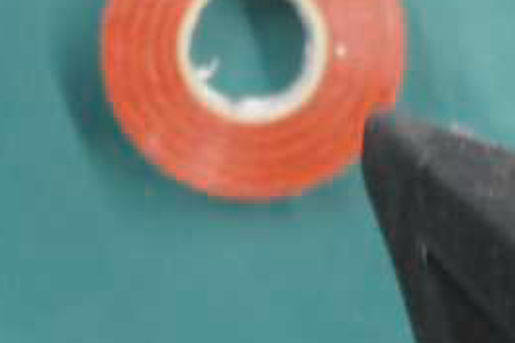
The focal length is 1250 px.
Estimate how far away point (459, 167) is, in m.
0.134
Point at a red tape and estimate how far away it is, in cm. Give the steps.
Pixel: (277, 146)
Endpoints: (102, 48), (404, 48)
Size in pixels = 404 - 102 = 302 px
Real size ≈ 7.5 cm
Distance from the camera = focal length × real size / size in pixels = 1250 × 7.5 / 302 = 31.0 cm
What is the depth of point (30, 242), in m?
0.331
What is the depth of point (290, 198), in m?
0.330
